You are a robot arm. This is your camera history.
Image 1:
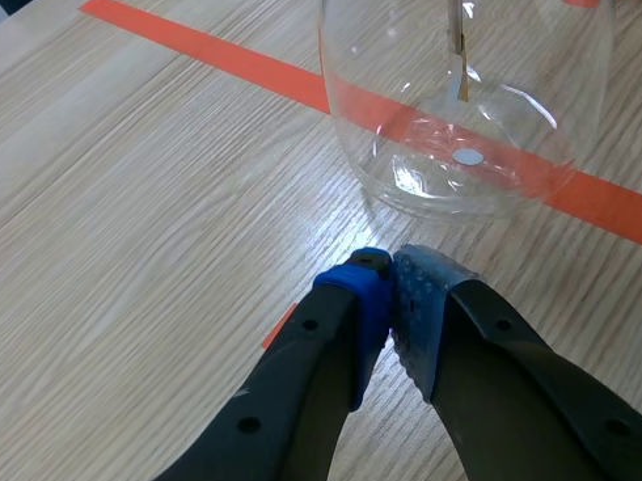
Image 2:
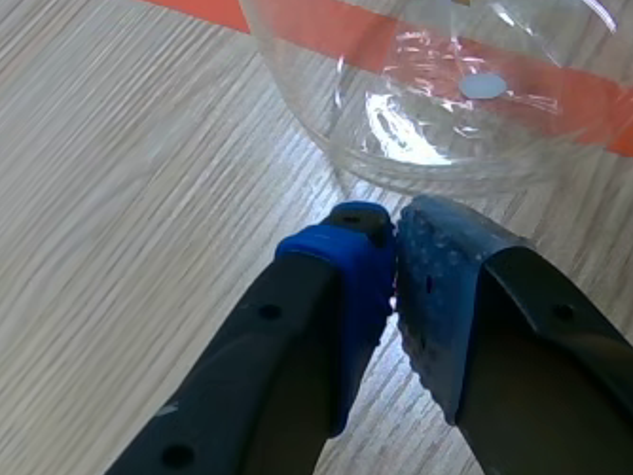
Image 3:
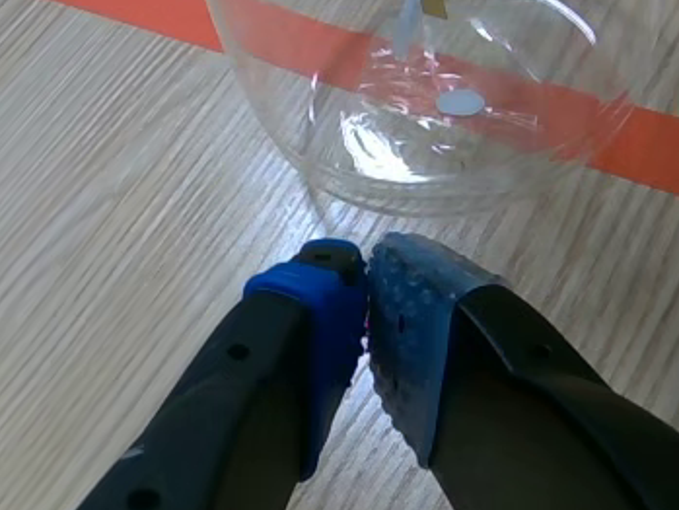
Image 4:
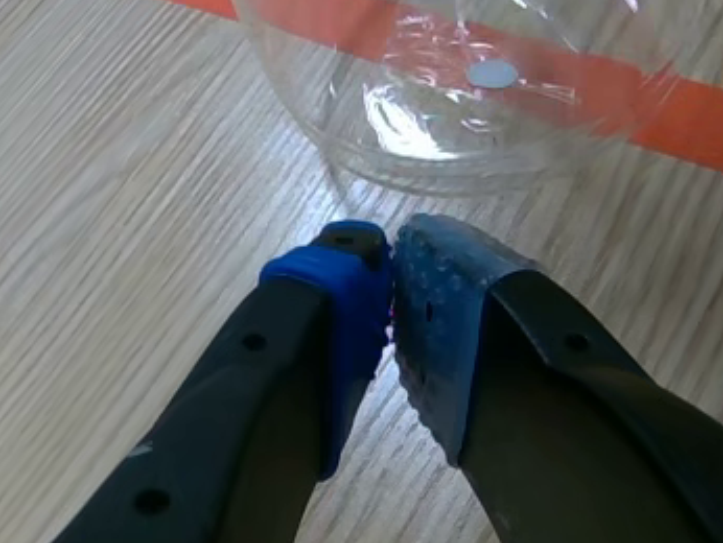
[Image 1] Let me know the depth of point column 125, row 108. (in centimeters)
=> 29.6 centimetres
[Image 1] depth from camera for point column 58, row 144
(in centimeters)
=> 29.4 centimetres
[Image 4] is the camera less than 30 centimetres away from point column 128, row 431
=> Yes
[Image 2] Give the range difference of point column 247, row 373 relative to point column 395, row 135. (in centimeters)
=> -11.1 centimetres
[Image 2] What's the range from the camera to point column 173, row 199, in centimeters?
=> 21.2 centimetres
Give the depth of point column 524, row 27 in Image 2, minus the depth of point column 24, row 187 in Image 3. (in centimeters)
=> -3.5 centimetres
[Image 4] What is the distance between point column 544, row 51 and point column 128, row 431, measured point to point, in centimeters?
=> 12.8 centimetres
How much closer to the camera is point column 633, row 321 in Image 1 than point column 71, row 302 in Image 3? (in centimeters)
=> 5.1 centimetres
